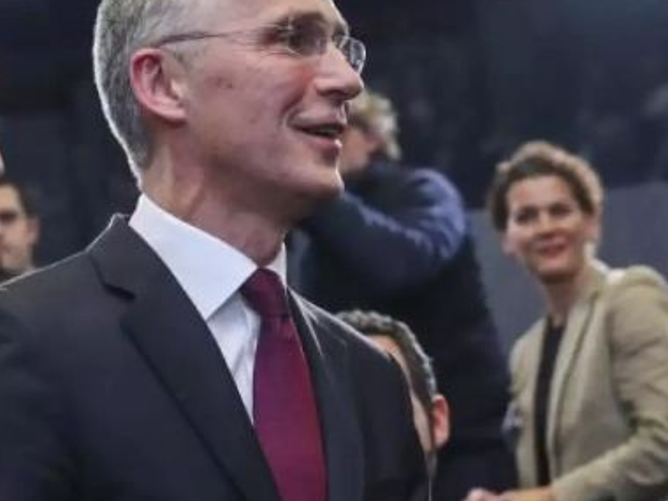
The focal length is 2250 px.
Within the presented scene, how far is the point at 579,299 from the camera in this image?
4.48m

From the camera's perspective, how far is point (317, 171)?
7.66ft

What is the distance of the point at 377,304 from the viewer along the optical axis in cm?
439

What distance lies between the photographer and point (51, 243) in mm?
5895

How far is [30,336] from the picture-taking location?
215cm

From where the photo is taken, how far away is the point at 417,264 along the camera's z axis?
4320 millimetres

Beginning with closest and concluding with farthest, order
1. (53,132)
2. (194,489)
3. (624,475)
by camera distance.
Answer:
1. (194,489)
2. (624,475)
3. (53,132)

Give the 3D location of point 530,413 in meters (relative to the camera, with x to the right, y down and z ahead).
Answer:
(0.39, 0.33, 4.49)

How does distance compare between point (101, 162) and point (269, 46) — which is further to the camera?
point (101, 162)

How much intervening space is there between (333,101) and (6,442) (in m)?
0.53

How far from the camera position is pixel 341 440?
2.26 meters

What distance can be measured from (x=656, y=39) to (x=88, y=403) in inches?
150

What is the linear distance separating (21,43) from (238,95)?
3.52 meters

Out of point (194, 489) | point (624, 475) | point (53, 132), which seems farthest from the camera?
point (53, 132)

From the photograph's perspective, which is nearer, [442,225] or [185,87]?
[185,87]

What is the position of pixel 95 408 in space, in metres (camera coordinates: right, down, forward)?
(-0.23, 0.15, 2.14)

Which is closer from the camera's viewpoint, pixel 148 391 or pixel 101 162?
pixel 148 391

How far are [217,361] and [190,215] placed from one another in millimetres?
204

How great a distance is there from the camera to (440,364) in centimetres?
440

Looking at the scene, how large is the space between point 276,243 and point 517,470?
88.1 inches

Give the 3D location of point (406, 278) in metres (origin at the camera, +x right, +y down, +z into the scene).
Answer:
(0.14, 0.05, 4.32)

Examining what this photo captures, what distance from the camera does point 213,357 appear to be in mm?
2207

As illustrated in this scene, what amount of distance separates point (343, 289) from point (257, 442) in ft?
7.17
